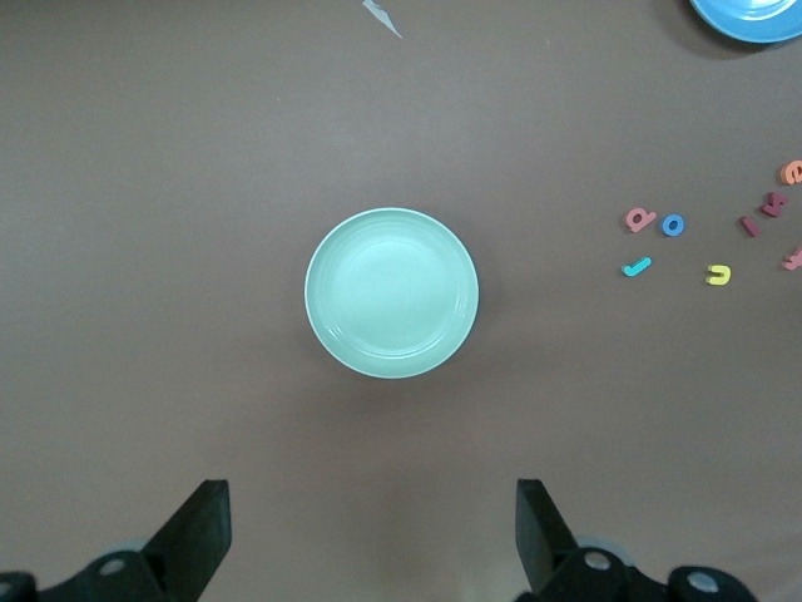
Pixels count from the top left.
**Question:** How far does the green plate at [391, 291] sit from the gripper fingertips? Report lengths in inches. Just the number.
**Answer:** 16.4

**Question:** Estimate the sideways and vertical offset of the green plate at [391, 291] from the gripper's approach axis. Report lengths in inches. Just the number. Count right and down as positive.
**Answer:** (-0.2, -1.7)

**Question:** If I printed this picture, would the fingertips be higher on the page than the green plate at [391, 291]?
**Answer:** no

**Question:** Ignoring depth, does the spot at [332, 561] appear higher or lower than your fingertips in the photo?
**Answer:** lower

